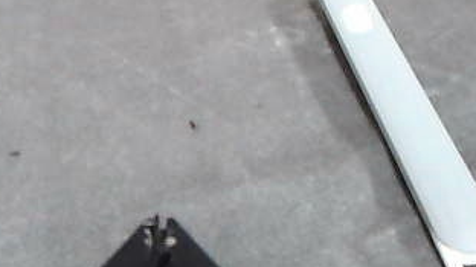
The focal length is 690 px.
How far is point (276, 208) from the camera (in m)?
0.24
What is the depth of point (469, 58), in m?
0.28
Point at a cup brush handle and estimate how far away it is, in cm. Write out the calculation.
Location: (469, 235)
Opposite edges: (389, 145), (439, 118)
Size in the image = √((439 - 389)² + (145 - 118)²) = 57 px
Physical size ≈ 1.8 cm
Depth = focal length × physical size / size in the image = 690 × 1.8 / 57 = 21.8 cm
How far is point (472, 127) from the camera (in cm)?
25.4
